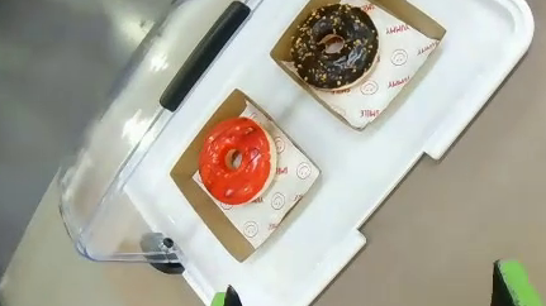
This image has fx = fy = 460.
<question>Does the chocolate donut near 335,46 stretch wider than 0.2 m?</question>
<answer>no</answer>
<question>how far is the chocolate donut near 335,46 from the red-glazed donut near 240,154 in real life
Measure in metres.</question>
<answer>The distance is about 0.152 m.</answer>
